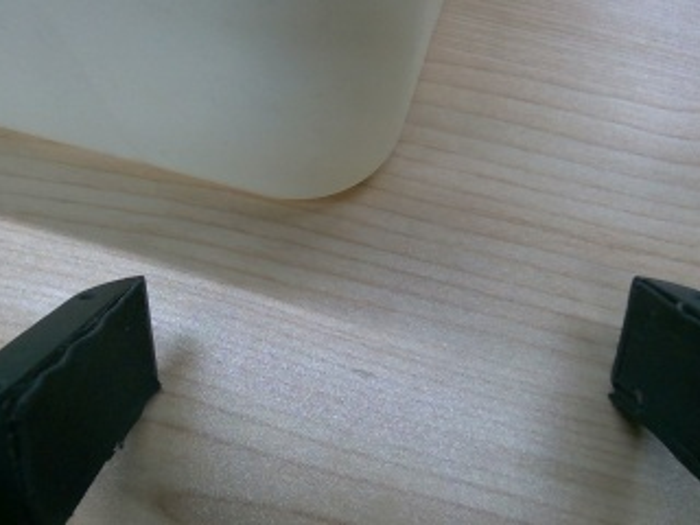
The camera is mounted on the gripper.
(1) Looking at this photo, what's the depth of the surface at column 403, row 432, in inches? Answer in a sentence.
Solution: The surface at column 403, row 432 has a depth from the camera of 4 inches.
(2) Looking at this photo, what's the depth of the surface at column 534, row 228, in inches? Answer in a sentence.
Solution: The surface at column 534, row 228 has a depth from the camera of 4 inches.
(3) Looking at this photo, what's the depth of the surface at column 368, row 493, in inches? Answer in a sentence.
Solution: The surface at column 368, row 493 has a depth from the camera of 3 inches.
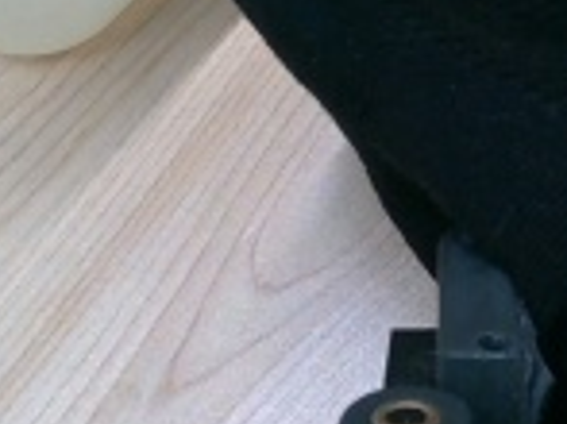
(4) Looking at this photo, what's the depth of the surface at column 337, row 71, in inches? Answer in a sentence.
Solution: The surface at column 337, row 71 has a depth from the camera of 4 inches.
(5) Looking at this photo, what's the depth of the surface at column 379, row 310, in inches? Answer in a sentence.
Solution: The surface at column 379, row 310 has a depth from the camera of 7 inches.
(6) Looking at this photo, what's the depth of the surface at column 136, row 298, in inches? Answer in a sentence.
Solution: The surface at column 136, row 298 has a depth from the camera of 8 inches.
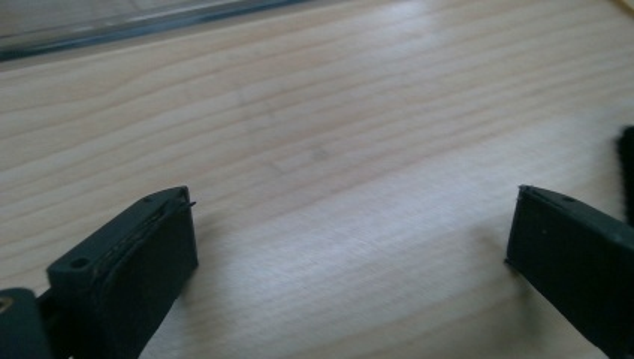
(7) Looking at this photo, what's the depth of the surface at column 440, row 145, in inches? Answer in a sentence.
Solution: The surface at column 440, row 145 has a depth from the camera of 4 inches.
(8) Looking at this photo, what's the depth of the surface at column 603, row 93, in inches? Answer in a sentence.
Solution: The surface at column 603, row 93 has a depth from the camera of 5 inches.
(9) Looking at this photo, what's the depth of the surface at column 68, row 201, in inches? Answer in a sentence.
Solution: The surface at column 68, row 201 has a depth from the camera of 4 inches.
